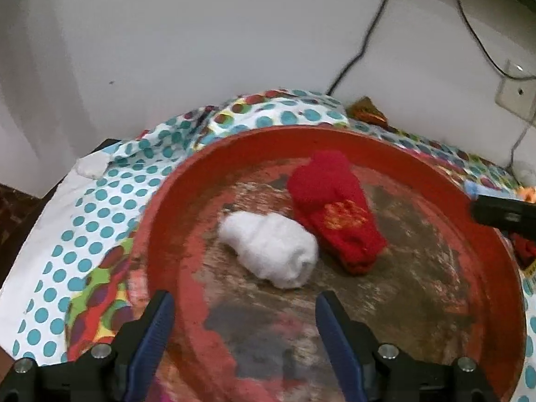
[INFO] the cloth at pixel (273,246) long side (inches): 3
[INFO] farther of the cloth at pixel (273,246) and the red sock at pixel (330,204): red sock
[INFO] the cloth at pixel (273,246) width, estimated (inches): 2
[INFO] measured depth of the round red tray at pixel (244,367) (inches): 6
